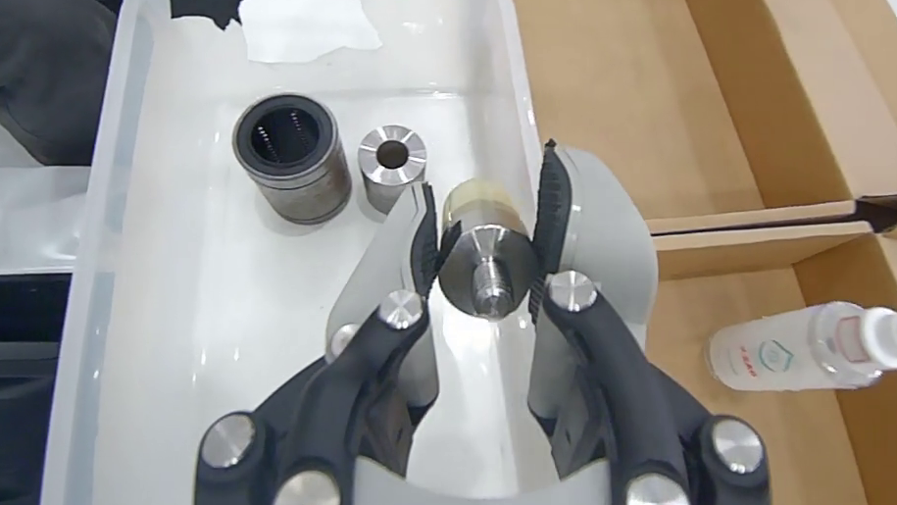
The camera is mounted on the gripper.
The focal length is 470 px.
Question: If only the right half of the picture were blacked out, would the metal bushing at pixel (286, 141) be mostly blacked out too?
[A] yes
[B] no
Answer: B

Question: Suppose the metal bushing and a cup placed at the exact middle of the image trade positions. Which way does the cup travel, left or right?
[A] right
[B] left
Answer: B

